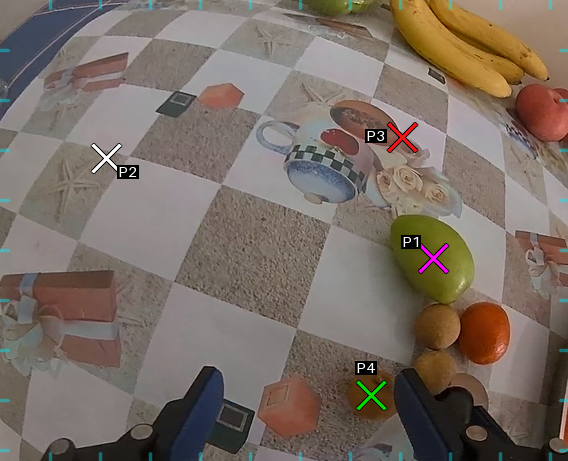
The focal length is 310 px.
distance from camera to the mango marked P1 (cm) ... 13.7
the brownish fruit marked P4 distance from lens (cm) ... 11.6
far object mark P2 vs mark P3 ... mark P3
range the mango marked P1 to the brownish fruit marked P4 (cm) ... 7.2
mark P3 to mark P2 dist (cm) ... 20.3
